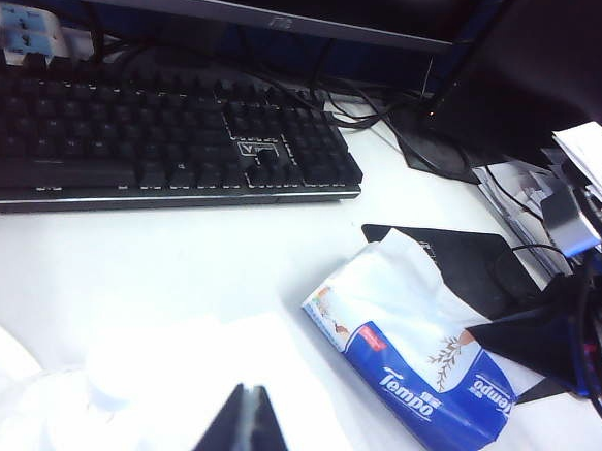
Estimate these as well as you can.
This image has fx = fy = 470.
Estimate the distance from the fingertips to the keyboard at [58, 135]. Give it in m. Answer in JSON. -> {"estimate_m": 0.311}
